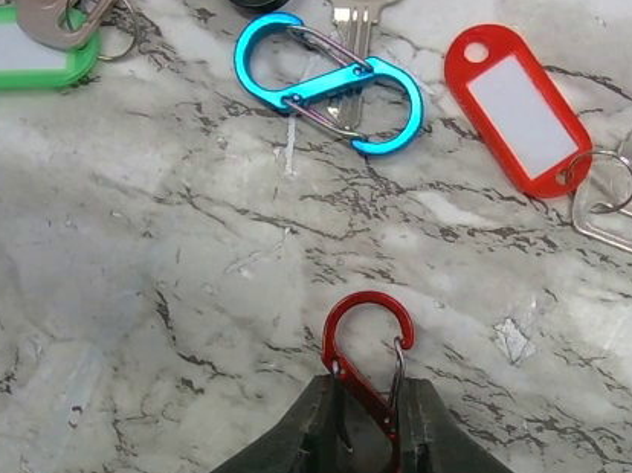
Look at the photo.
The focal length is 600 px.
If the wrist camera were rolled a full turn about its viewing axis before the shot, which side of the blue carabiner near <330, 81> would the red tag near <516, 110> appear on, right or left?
right
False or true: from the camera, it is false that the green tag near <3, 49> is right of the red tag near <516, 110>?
true
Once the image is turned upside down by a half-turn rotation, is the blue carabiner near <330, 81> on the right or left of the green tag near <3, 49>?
left
